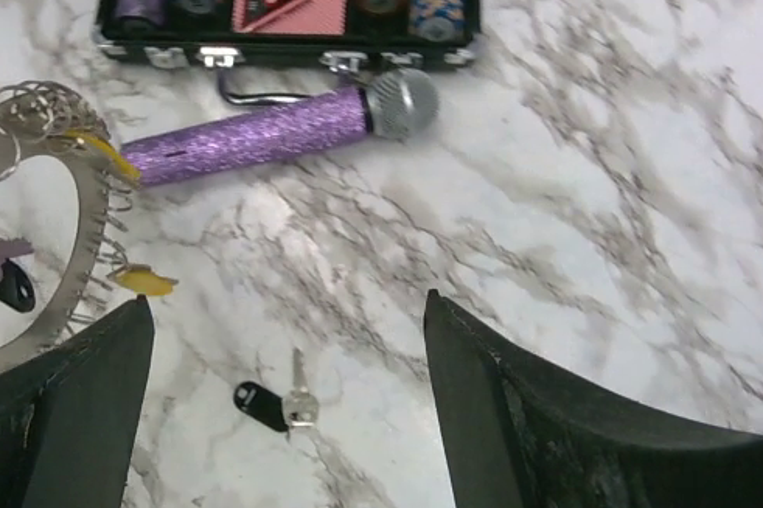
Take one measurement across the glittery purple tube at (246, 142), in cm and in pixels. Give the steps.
Physical size ≈ 3.6 cm
Endpoints: (240, 116), (252, 164)
Size in pixels = √((252 − 240)² + (164 − 116)²) = 49 px
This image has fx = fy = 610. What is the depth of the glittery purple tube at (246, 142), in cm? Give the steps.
Depth = focal length × physical size / size in pixels = 610 × 3.6 / 49 = 44.8 cm
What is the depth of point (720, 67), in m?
0.48
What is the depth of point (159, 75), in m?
0.50
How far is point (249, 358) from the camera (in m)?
0.44
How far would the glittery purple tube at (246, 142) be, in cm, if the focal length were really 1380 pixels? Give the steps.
Depth = focal length × physical size / size in pixels = 1380 × 3.6 / 49 = 101.4 cm
